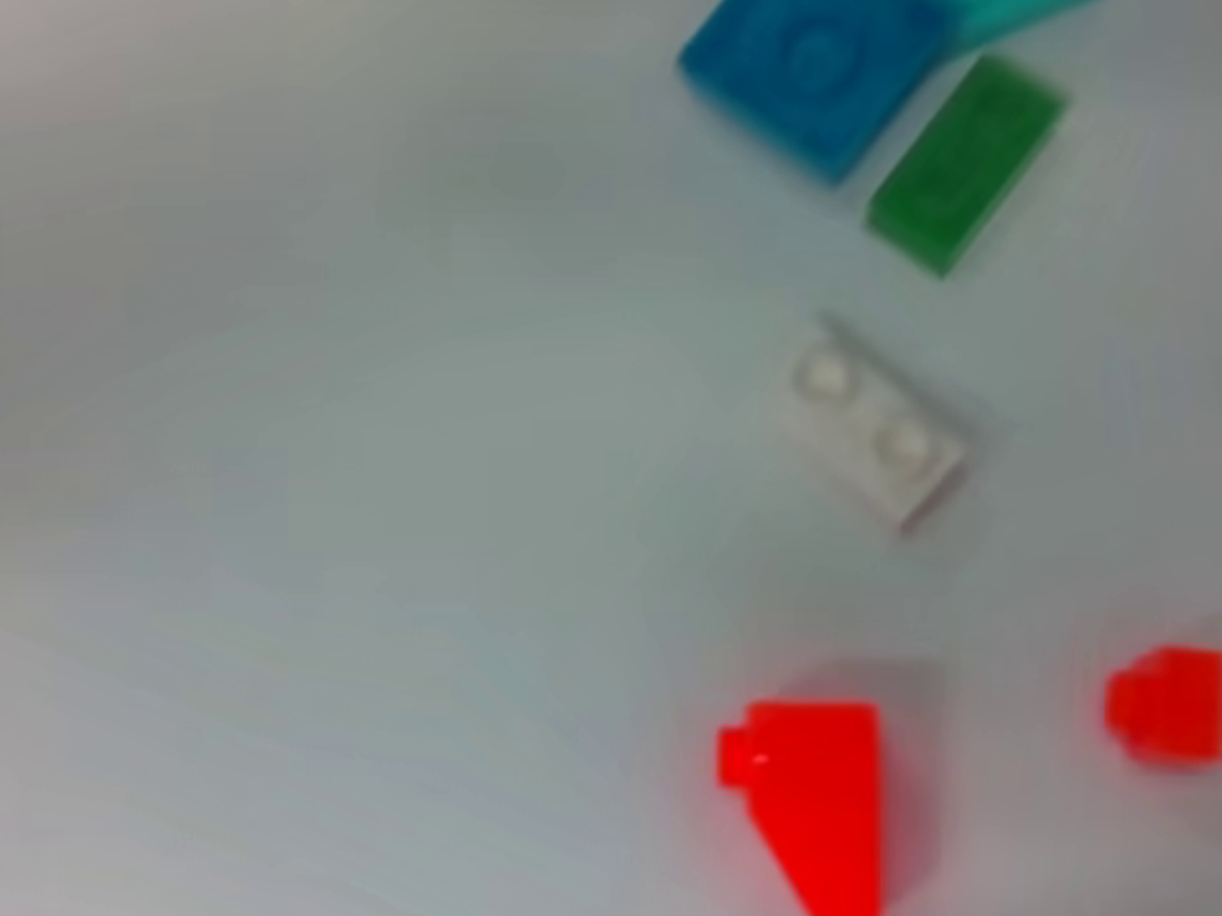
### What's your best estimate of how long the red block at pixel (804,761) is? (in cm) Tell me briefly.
around 2.8 cm

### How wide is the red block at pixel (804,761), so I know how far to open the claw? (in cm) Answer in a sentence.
It's about 1.8 cm across.

